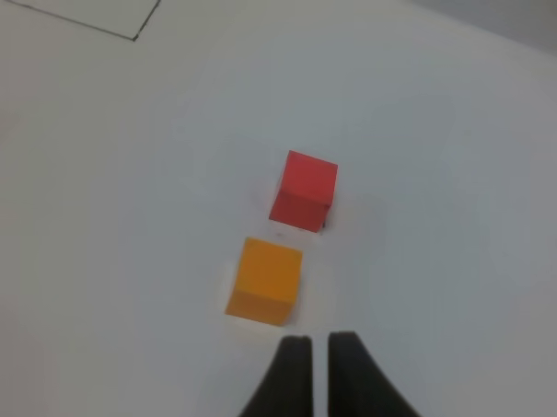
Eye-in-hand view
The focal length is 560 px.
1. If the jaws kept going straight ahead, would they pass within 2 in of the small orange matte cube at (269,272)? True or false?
false
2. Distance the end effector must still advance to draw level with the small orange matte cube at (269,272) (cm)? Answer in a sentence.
The forward offset of the small orange matte cube at (269,272) from the gripper's fingertips along the gripper's pointing direction is 21.8 cm.
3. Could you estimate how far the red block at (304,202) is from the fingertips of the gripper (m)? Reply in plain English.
Straight-line range from the fingertips to the red block at (304,202): 0.288 m.
